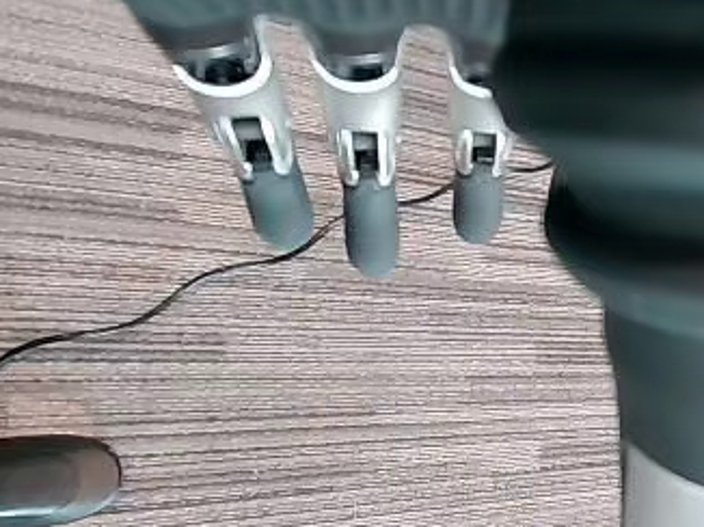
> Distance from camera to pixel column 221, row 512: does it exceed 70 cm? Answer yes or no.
no
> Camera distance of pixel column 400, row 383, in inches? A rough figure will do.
approximately 25 in
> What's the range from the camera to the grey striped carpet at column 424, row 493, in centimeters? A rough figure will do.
approximately 60 cm
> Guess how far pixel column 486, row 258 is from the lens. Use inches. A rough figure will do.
approximately 26 in
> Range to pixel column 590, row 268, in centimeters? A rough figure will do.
approximately 6 cm
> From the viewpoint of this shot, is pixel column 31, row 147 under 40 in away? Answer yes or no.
yes
